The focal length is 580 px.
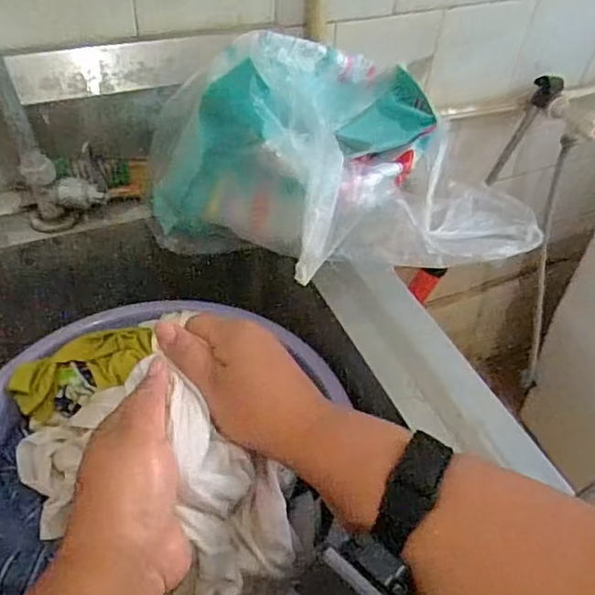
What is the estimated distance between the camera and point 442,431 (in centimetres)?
42.5

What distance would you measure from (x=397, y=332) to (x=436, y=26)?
42.6cm

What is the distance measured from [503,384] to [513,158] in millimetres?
600

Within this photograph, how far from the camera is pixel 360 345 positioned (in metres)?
0.483

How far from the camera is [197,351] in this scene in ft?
1.202

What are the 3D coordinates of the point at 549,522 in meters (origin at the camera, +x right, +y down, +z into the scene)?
(0.129, 0.115, 0.296)

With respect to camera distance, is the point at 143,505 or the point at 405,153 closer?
the point at 143,505

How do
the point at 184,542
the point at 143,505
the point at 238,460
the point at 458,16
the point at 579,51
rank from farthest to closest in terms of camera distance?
the point at 579,51 → the point at 458,16 → the point at 238,460 → the point at 184,542 → the point at 143,505

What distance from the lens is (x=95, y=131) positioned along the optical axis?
576mm

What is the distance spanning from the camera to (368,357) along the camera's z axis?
0.473 m

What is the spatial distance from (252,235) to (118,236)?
0.146 m

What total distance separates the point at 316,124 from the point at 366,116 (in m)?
0.122

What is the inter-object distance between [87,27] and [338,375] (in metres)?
0.410

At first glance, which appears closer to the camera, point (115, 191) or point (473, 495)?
point (473, 495)

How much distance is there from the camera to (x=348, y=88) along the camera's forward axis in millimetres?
536

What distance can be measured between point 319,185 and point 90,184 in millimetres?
230

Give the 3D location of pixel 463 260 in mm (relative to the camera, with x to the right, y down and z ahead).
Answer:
(158, -35, 548)

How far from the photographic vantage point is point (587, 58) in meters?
0.883

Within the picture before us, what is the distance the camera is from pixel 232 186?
1.712 ft

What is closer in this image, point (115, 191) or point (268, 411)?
point (268, 411)

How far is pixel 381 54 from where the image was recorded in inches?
27.29

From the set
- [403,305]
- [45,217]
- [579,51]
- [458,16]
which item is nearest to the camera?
[403,305]

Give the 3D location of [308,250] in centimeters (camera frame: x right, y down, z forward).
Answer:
(0.9, -3.9, 47.2)
